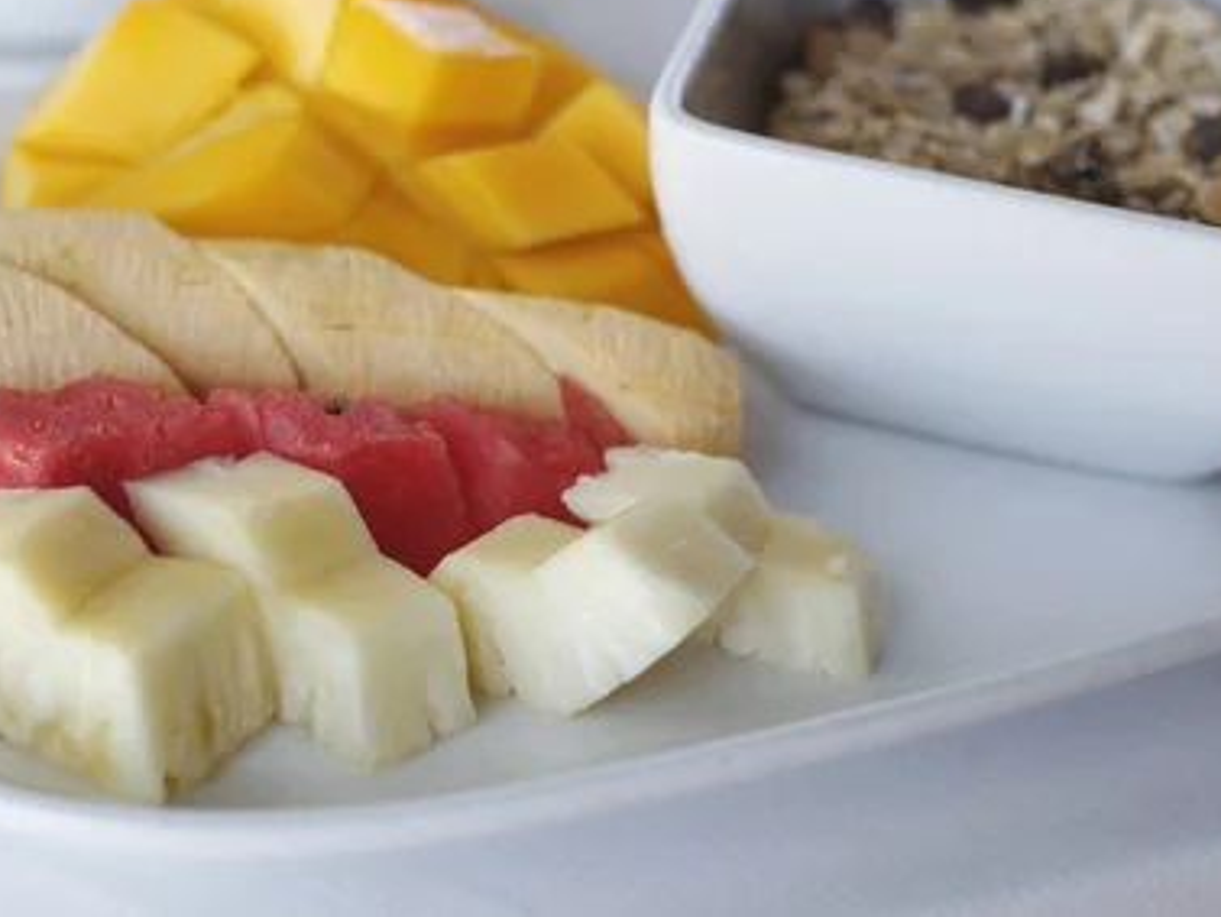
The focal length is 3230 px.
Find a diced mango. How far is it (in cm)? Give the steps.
Position in the image: (251, 176)
Endpoints: (89, 196), (367, 166)
Size in the image = √((367 - 89)² + (196 - 166)²) = 280 px
Physical size ≈ 4.7 cm
Distance from the camera = focal length · physical size / size in the image = 3230 · 4.7 / 280 = 54.2 cm
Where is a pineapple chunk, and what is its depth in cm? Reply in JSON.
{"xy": [85, 636], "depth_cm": 43.1}
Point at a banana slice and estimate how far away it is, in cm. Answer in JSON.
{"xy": [105, 283], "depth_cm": 50.3}
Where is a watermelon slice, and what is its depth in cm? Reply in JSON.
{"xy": [173, 432], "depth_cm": 47.2}
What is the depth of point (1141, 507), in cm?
50.8
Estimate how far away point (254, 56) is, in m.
0.560
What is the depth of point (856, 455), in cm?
52.0
